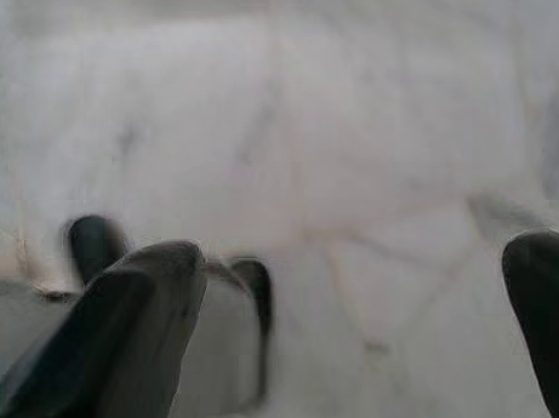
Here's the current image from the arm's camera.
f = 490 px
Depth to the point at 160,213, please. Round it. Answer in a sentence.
The depth is 64 cm.
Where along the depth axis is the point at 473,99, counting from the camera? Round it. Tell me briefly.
Somewhere near 62 cm.
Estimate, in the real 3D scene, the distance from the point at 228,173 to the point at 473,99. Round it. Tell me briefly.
Estimated: 33 cm.
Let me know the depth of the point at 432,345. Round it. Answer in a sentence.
The camera is 62 cm from the point at 432,345.
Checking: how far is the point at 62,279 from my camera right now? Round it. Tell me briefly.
65 cm or so.
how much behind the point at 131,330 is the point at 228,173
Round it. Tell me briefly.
Just about 57 cm.
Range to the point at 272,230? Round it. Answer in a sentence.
The depth is 63 cm.
